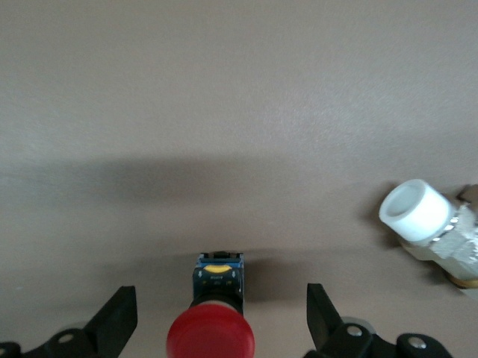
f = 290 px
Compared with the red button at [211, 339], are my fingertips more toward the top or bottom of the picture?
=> Top.
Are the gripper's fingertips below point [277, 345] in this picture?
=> No.
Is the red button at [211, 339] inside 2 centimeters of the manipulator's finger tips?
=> No.
